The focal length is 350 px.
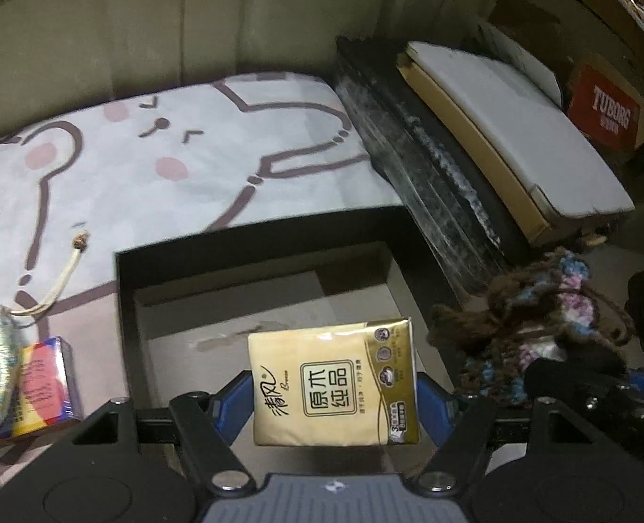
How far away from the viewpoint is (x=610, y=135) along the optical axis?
0.40m

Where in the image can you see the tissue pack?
(333, 384)

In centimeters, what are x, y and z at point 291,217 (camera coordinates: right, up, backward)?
(-1.9, 2.8, -21.9)

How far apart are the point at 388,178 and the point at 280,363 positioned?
0.27m

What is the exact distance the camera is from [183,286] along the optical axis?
0.753 ft

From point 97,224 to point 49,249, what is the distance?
0.166ft

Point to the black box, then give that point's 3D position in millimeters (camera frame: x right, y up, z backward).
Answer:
(260,255), at (-42, 4, -237)

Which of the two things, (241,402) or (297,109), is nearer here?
(241,402)

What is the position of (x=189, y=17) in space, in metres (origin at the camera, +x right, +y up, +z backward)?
(-0.156, 0.293, -0.317)

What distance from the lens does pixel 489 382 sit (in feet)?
0.45

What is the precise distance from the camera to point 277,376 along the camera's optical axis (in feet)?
0.45

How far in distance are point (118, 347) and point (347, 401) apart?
17.5 cm

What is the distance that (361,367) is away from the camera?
0.434 feet

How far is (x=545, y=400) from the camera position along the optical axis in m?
0.08

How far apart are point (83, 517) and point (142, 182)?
0.31m

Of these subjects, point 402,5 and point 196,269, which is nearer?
point 196,269

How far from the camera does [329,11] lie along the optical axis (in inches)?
14.64

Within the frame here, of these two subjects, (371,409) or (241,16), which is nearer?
(371,409)

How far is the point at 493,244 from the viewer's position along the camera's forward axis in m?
0.25
